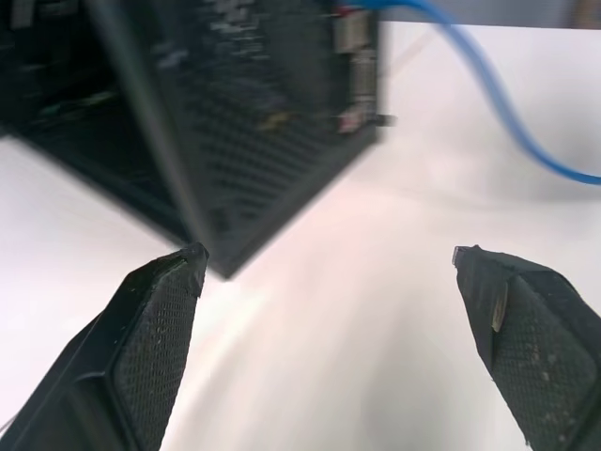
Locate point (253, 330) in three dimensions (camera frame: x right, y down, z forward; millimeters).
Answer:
(-26, 55, 199)

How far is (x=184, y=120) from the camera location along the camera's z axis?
161mm

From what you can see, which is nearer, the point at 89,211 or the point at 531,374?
the point at 531,374

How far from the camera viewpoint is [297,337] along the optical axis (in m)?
0.191

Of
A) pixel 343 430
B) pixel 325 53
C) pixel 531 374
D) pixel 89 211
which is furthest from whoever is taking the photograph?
pixel 89 211

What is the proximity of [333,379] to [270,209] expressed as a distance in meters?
0.109

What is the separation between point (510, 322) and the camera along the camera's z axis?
7.4 centimetres

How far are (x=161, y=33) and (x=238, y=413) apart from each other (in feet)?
0.531

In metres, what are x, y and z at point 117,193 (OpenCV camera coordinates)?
(-0.140, -0.026, 0.282)

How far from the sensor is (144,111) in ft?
0.490

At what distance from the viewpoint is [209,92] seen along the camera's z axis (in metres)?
0.166

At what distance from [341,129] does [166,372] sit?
0.224 metres

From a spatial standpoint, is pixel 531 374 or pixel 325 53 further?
pixel 325 53

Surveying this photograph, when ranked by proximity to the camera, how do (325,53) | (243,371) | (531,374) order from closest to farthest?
(531,374)
(243,371)
(325,53)

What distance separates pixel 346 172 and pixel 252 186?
102 mm

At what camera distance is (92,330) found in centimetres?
6.3

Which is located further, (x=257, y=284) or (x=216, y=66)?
(x=257, y=284)

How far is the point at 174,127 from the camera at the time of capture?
0.518 ft

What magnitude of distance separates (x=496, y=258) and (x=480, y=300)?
0.011 meters

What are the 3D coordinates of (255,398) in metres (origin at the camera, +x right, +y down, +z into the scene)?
(-0.021, 0.079, 0.169)

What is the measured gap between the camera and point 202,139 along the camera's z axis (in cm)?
17.2

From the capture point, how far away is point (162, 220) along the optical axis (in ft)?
0.841
